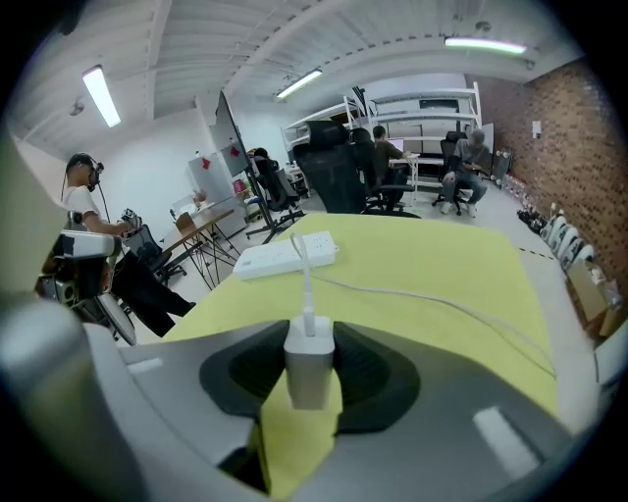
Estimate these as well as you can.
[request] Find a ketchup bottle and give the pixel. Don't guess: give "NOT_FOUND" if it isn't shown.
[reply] NOT_FOUND
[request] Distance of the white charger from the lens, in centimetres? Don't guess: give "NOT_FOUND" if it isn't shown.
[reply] approx. 7.8 cm
